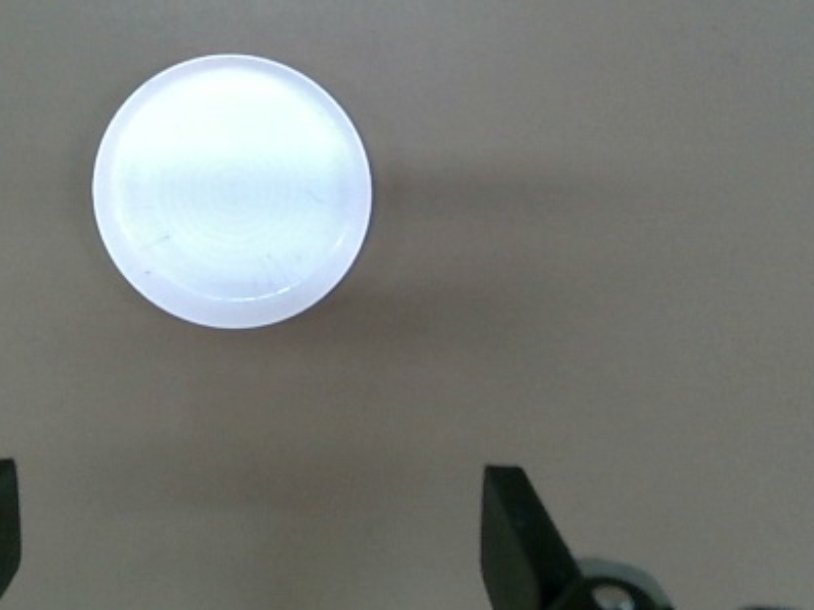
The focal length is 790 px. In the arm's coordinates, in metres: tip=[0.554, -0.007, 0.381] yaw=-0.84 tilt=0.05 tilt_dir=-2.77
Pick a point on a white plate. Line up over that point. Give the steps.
White plate: pixel (233, 190)
Spot straight below the gripper: (296, 196)
Gap right in the picture ~ -0.043 m
Gap up in the picture ~ 0.004 m
Picture right, in the arm's axes = (cos(yaw), sin(yaw)) = (cos(-0.84), sin(-0.84)) = (0.667, -0.745)
Picture up, in the arm's axes = (-sin(yaw), cos(yaw)) = (0.745, 0.667)
Move = gap right * picture right + gap up * picture up = -0.043 * (0.667, -0.745) + 0.004 * (0.745, 0.667) = (-0.026, 0.035) m
New position = tip + move = (0.554, -0.007) + (-0.026, 0.035) = (0.528, 0.028) m
Length of the move = sqrt((-0.026)**2 + 0.035**2) = 0.044 m
Lined up before moving (within 0.02 m)? 0.044 >= 0.02, so no
